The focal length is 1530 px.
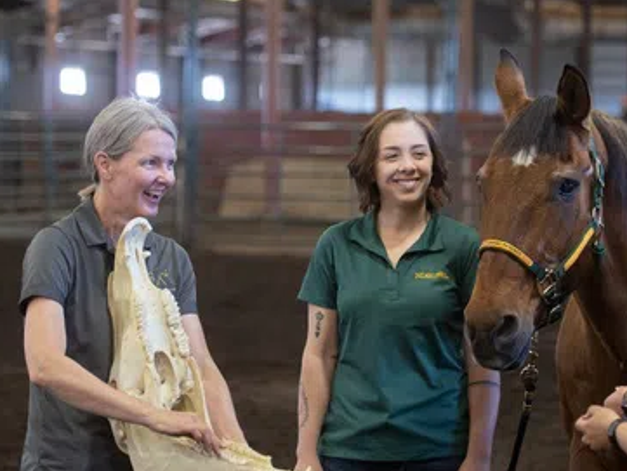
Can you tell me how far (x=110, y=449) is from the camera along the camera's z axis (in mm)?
2843

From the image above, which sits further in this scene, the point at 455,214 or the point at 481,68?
the point at 481,68

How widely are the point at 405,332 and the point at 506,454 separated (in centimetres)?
352

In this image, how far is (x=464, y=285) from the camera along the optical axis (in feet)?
10.2

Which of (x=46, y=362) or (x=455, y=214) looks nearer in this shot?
(x=46, y=362)

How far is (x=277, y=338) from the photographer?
981cm

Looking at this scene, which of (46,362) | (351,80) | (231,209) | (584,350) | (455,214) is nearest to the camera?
(46,362)

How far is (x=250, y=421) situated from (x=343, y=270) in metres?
4.07

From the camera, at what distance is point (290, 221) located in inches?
548

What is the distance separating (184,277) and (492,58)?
24225 mm

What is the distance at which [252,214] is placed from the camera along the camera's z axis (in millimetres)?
15619

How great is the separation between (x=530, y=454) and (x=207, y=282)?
18.1 feet

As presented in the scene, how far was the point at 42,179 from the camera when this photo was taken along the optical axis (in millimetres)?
16549

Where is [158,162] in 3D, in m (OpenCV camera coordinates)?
(-0.29, -0.14, 2.88)

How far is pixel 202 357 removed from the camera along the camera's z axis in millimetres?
2987

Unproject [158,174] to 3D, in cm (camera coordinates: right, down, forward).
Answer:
(-29, -11, 287)

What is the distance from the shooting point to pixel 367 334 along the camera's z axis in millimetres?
3103

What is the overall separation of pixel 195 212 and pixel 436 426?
33.8 feet

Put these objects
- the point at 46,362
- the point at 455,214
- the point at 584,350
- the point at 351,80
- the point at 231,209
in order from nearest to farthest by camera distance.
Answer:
the point at 46,362 < the point at 584,350 < the point at 455,214 < the point at 231,209 < the point at 351,80

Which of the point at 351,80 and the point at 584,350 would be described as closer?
the point at 584,350

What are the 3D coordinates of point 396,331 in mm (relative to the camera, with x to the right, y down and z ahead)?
(169, 193, 3089)

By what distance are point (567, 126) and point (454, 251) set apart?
1.12ft

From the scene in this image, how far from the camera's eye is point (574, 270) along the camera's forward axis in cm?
304
